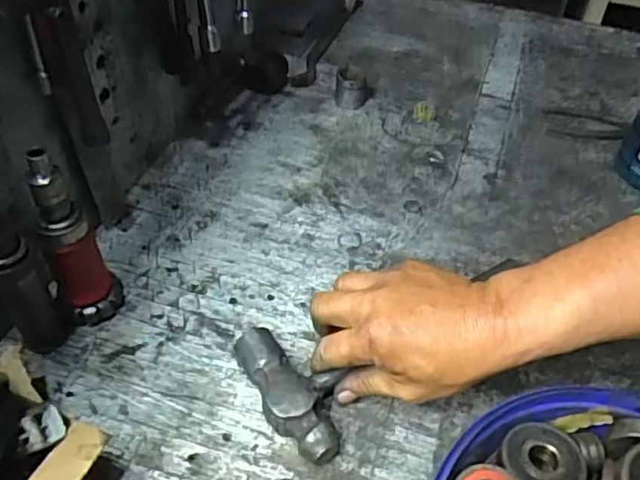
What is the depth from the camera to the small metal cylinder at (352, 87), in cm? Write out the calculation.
Edge pixels: (351, 64), (351, 111)
Actual size across the view ≈ 5.5 cm
Apparent size = 111 − 64 = 47 px
Focal length ≈ 590 px
Distance = focal length × actual size ÷ apparent size = 590 × 5.5 ÷ 47 = 69.0 cm
